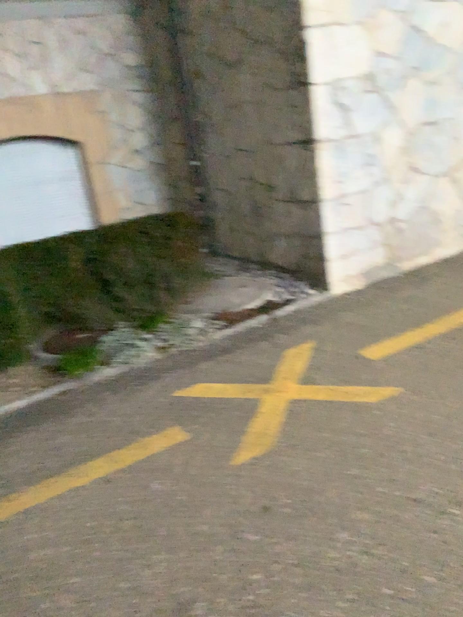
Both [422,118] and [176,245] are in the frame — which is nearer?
[422,118]

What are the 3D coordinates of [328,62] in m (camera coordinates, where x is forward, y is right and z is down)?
(3.63, 0.69, -1.70)

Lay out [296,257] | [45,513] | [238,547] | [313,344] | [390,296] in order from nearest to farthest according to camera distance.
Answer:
[238,547], [45,513], [313,344], [390,296], [296,257]

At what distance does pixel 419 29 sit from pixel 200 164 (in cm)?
218

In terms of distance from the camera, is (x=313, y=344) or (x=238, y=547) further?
(x=313, y=344)

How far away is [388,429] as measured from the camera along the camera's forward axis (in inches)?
93.7

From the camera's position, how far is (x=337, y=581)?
1.65 meters

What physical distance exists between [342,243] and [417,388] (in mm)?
1628

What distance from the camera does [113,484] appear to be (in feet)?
7.58

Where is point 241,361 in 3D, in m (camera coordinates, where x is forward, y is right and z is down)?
(3.27, 0.07, 0.38)

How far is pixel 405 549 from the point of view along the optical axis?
1750 millimetres

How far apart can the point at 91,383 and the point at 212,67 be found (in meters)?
2.83

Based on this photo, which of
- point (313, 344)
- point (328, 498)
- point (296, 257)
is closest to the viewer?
point (328, 498)

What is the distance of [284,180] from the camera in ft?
13.2

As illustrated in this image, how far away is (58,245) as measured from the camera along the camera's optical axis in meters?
4.18

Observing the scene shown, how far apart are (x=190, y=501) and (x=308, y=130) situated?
279 cm

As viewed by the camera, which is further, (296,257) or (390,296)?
(296,257)

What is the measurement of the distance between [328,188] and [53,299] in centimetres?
227

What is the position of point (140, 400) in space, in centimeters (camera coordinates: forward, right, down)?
(300, -53, 58)

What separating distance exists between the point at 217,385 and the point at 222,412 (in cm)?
14

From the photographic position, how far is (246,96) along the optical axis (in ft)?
13.1

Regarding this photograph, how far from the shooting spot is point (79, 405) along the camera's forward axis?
3.05 m

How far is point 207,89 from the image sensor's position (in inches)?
178
